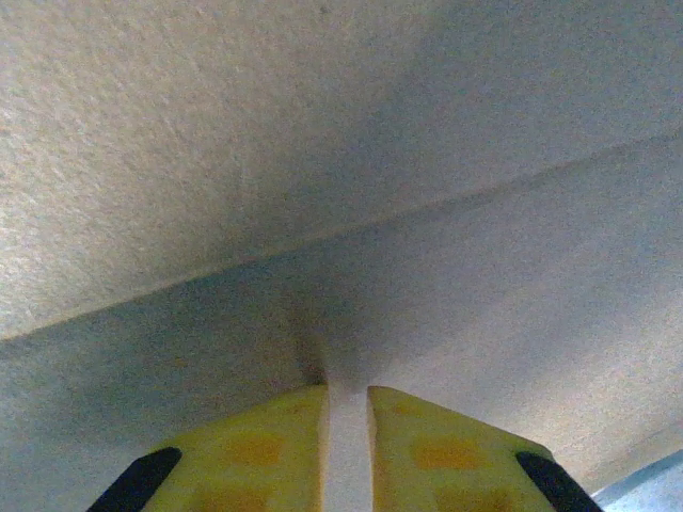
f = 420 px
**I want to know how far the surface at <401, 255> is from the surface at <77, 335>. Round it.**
Between the surface at <401, 255> and the surface at <77, 335>, the distance is 3 in.

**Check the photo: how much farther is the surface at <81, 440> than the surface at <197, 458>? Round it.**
The camera's distance to the surface at <81, 440> is greater than its distance to the surface at <197, 458> by 1 in.

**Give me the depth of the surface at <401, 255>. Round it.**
The surface at <401, 255> sits 4 in from the camera.

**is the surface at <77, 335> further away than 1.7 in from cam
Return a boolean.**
true

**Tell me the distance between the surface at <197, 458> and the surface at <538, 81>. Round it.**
From the surface at <197, 458> to the surface at <538, 81> it is 4 in.

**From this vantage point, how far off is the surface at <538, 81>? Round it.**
The camera sees the surface at <538, 81> at a depth of 3 in.

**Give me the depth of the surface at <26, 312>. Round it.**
The camera sees the surface at <26, 312> at a depth of 3 in.

